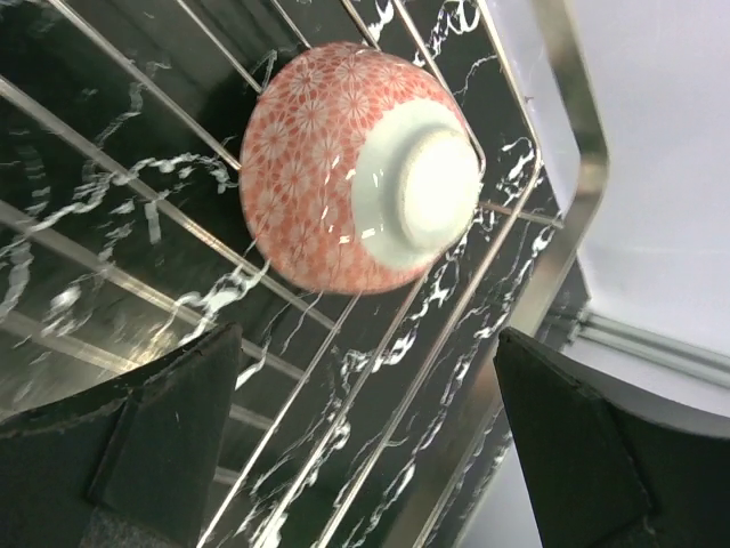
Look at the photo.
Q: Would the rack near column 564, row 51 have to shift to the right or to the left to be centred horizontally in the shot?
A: left
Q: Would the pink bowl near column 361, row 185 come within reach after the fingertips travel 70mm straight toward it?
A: yes
